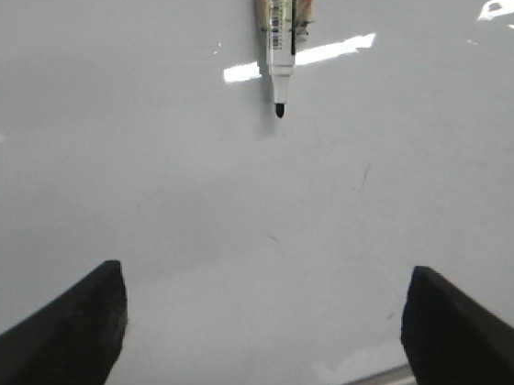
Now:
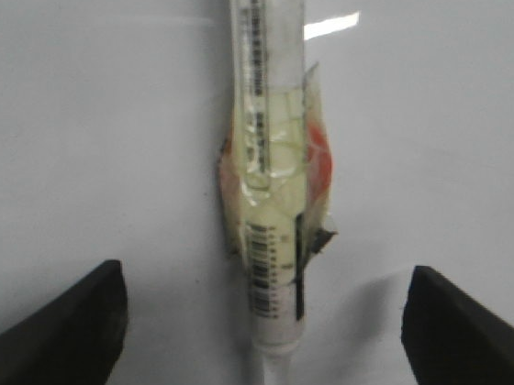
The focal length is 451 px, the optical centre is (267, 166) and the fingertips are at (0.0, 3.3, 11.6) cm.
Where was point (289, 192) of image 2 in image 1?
out of view
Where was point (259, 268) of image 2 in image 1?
[274, 21]
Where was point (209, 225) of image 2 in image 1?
[248, 23]
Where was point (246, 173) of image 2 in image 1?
out of view
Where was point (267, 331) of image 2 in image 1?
[276, 57]
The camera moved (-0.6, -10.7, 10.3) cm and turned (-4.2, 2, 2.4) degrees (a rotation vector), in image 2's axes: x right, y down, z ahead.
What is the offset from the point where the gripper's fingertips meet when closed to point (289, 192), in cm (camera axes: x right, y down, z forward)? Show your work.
Match in image 1: out of view, so can't triangulate
Depth by eye ≈ 9.9 cm
Right of the camera = (x - centre x) · depth / focal length = (289 - 267) · 9.9 / 451 = 0.5 cm
Down from the camera = (y - centre y) · depth / focal length = (192 - 166) · 9.9 / 451 = 0.6 cm
From the fingertips = (right, down, depth) - fingertips = (0.5, 0.6, 9.9) - (0.0, 3.3, 11.6) = (0.5, -2.7, -1.7) cm
Between the fingers? no
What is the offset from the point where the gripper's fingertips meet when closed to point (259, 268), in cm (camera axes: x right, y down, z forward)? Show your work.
Match in image 1: (274, 21)
Lens distortion: small
With the camera's turn undone = (274, 21) rotated by (4.2, -2, -2.4) degrees = (251, -16)
Disparity in y = -16 - 268 = -284 px
Pixels from centre = -16 - 166 = -182 px
Depth = (focal length · move down - pixels from centre · move ahead) / disparity = (451 · (-10.7) - (-182) · 10.3) / (-284) = (-4825.7 - (-1874.6)) / (-284) = -2951.1 / (-284) = 10.4 cm
Right of the camera = (x - centre x) · depth / focal length = (259 - 267) · 10.4 / 451 = -0.2 cm
Down from the camera = (y - centre y) · depth / focal length = (268 - 166) · 10.4 / 451 = 2.4 cm
From the fingertips = (right, down, depth) - fingertips = (-0.2, 2.4, 10.4) - (0.0, 3.3, 11.6) = (-0.2, -0.9, -1.2) cm
Between the fingers? maybe
